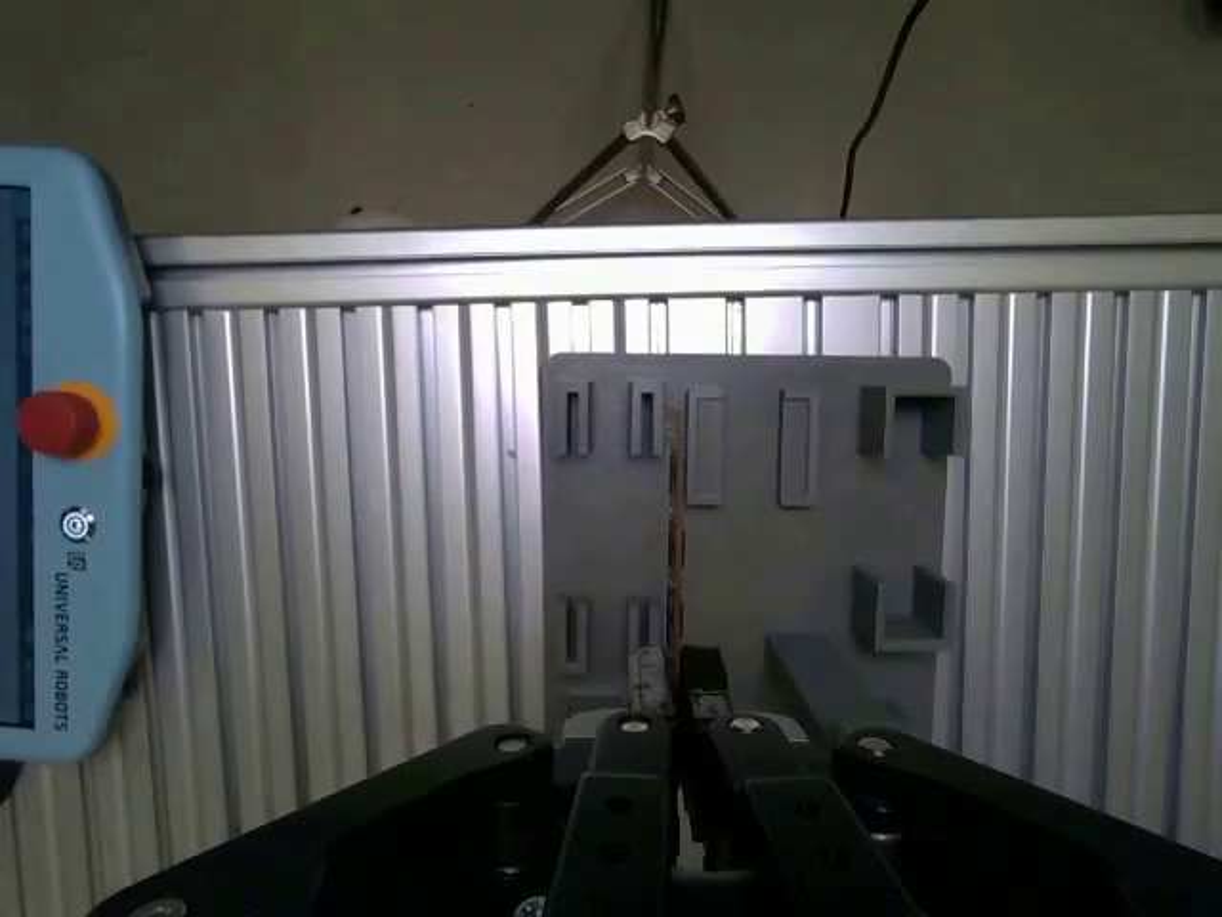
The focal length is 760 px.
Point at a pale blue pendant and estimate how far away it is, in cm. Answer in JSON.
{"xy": [58, 572], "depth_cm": 35.7}
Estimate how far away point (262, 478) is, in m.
0.393
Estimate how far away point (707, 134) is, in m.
1.105
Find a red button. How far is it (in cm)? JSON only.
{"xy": [58, 423], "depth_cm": 32.9}
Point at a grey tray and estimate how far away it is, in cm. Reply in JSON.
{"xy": [802, 572], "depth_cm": 39.0}
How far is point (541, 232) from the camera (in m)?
0.380
